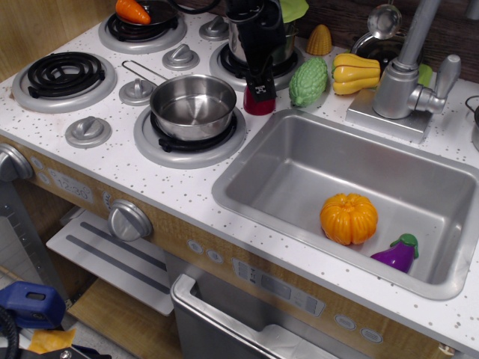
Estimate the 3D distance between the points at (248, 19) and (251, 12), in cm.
0.8
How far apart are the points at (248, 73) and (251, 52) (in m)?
0.022
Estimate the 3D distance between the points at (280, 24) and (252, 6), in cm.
3.6
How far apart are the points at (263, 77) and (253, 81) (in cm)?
1.2
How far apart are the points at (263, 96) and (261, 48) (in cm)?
5.9
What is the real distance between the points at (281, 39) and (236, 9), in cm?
5.9
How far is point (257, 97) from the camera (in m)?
0.528
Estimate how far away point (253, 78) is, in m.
0.492
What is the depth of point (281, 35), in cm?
47.9
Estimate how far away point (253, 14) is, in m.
0.455
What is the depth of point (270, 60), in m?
0.561
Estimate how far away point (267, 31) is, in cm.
47.3
